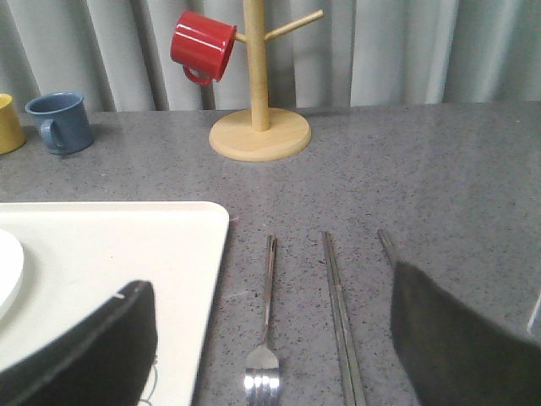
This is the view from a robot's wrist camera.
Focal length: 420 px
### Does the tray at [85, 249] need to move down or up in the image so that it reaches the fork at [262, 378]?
Down.

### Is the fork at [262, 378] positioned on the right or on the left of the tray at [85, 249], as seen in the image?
Right.

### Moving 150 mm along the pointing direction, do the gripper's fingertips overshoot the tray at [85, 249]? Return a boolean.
False

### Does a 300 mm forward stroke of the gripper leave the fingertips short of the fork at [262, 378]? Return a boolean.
False

